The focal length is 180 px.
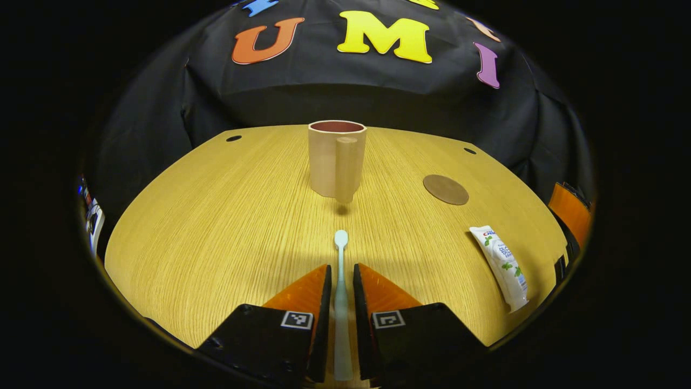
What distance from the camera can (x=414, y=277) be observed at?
0.145 metres

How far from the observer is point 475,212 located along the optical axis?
0.229m

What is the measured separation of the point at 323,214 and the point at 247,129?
1.775 feet

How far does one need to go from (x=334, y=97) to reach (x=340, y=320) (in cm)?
61.9

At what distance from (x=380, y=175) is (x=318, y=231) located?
0.163m

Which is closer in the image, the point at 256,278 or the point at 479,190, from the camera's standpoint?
the point at 256,278

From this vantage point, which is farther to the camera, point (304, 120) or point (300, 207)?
point (304, 120)

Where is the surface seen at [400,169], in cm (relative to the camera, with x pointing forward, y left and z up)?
(31.5, -10.9, 6.8)

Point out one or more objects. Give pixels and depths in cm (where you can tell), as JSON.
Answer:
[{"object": "white toothpaste tube", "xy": [503, 266]}, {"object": "round brown coaster", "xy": [445, 189], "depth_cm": 27.1}, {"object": "pale toothbrush", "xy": [341, 292], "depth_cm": 12.3}, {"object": "wooden desktop", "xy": [227, 215], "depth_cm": 19.1}, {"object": "beige cup", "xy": [336, 159]}]

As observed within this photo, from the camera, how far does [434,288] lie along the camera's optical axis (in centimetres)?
13.4

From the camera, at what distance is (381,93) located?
46.4cm

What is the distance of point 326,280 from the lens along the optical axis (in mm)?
114

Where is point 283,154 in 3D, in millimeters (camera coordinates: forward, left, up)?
(339, 129, 110)

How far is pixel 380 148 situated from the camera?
0.390m

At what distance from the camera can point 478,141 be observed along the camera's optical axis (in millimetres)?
547

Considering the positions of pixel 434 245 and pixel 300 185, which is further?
pixel 300 185

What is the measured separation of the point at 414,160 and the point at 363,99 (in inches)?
12.69

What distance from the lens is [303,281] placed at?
0.111 metres
